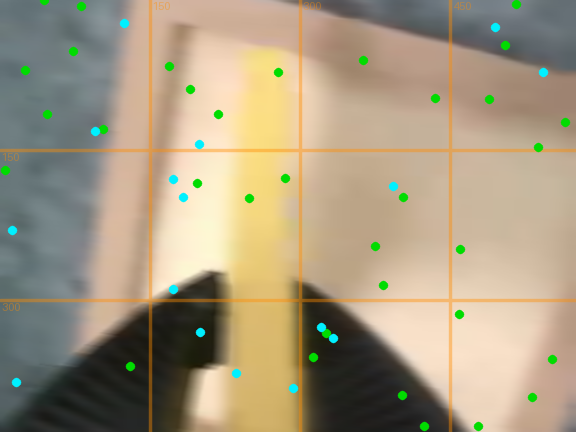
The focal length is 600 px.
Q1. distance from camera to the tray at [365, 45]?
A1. roughly 13.0 centimeters

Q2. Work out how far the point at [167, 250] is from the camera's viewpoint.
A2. roughly 15.6 centimeters

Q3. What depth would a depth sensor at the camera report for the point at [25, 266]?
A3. roughly 16.0 centimeters

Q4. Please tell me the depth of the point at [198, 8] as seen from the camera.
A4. roughly 13.2 centimeters

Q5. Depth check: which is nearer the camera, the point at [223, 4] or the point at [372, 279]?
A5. the point at [223, 4]

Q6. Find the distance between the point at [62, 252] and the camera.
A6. roughly 15.8 centimeters

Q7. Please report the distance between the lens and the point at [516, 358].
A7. roughly 15.9 centimeters

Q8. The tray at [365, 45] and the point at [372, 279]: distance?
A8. roughly 5.9 centimeters

